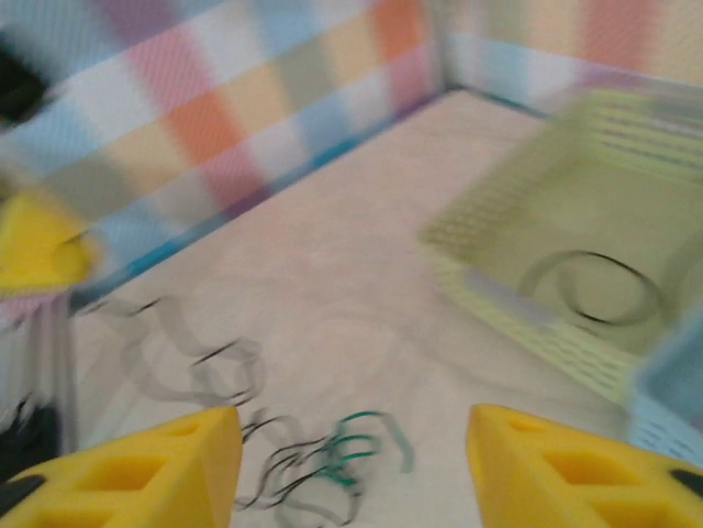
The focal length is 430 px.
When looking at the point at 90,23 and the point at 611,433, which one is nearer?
the point at 611,433

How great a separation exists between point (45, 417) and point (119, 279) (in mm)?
254

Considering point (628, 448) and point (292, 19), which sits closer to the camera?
point (628, 448)

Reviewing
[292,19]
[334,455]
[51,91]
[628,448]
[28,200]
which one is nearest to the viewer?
[628,448]

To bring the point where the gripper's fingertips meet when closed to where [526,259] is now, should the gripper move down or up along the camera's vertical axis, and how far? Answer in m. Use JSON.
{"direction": "up", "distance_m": 0.042}

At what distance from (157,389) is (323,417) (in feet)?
0.666

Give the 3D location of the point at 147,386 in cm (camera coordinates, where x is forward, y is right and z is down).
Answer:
(48.0, -22.2, 13.5)

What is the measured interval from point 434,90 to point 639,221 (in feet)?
1.539

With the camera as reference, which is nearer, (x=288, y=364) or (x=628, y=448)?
(x=628, y=448)

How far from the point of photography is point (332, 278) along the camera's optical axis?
510 mm

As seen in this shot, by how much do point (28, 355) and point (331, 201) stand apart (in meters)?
0.463

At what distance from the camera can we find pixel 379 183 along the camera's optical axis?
61.2cm

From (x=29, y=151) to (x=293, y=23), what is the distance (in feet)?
1.272

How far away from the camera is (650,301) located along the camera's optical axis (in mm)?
371

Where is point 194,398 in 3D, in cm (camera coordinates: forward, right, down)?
(45.0, -15.9, 13.9)

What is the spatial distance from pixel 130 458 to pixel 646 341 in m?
0.397

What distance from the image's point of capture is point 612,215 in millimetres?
448

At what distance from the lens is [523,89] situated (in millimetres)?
645

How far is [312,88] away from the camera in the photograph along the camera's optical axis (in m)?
0.674

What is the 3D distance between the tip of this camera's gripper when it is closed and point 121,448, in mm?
45

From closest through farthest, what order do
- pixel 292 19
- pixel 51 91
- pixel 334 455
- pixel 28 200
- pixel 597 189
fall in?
pixel 28 200 < pixel 51 91 < pixel 334 455 < pixel 597 189 < pixel 292 19

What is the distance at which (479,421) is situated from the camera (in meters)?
0.085

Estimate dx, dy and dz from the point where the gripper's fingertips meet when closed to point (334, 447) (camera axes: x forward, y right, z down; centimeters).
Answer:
(27.8, -1.2, 12.1)

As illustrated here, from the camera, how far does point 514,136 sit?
0.595 metres

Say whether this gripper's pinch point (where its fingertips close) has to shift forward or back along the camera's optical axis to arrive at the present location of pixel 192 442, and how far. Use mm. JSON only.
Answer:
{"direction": "back", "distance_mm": 19}

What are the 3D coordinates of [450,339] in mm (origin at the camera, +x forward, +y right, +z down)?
(409, 99, 70)

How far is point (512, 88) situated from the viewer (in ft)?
2.169
